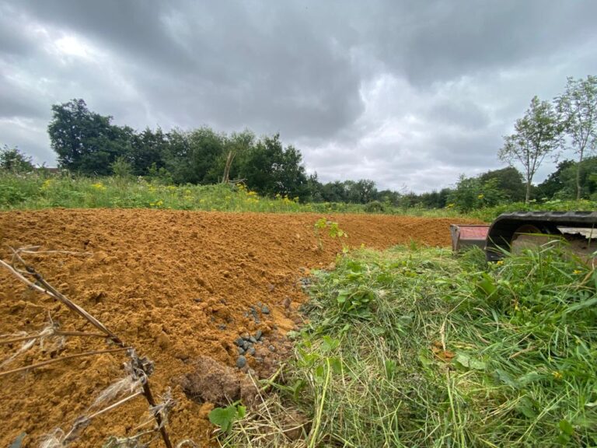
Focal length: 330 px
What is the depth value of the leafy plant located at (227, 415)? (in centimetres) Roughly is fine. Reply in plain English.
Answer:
The estimated depth of the leafy plant located at (227, 415) from the camera is 52 cm.
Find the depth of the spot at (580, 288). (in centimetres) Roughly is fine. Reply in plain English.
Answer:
The spot at (580, 288) has a depth from the camera of 64 cm.
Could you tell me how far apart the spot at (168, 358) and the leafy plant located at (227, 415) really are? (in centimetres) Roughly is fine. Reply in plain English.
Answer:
Measured point to point, the spot at (168, 358) and the leafy plant located at (227, 415) are 14 cm apart.
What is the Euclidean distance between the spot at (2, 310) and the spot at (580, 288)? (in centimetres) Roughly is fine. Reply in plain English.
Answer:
Measured in 3D, the distance from the spot at (2, 310) to the spot at (580, 288) is 106 cm.
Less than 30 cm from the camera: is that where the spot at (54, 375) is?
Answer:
no
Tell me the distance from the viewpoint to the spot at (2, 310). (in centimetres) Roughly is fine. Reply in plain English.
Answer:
The camera sees the spot at (2, 310) at a depth of 56 cm.
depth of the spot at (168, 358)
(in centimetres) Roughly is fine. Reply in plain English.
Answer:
From the viewpoint of this photo, the spot at (168, 358) is 57 cm away.
